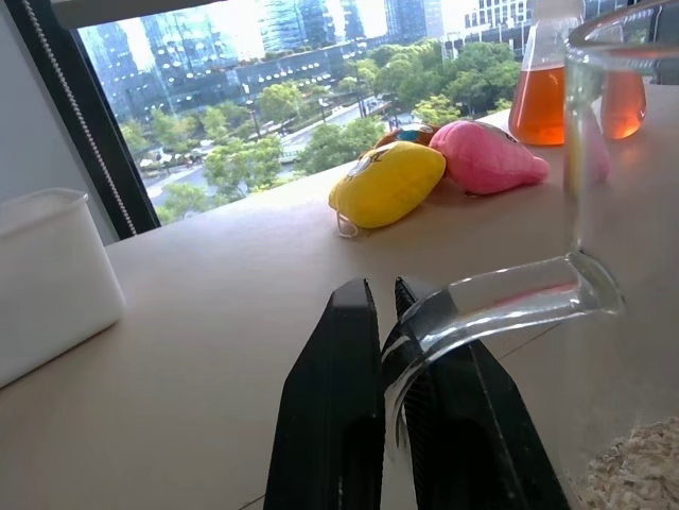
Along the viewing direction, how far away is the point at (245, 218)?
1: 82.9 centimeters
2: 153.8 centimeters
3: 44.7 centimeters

3

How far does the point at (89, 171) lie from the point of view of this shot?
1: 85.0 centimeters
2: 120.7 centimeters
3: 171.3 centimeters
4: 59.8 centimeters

4

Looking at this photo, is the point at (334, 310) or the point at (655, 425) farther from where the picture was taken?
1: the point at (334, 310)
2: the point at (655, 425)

2

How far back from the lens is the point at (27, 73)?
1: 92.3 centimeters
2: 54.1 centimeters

2

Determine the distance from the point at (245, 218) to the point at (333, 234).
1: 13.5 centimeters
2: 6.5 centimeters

1

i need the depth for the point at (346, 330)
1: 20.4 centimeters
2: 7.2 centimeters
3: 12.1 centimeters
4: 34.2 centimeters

2

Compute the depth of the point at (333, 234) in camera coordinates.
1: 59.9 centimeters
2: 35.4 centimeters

2

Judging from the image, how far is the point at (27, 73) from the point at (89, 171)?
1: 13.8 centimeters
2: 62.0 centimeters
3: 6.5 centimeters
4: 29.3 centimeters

1

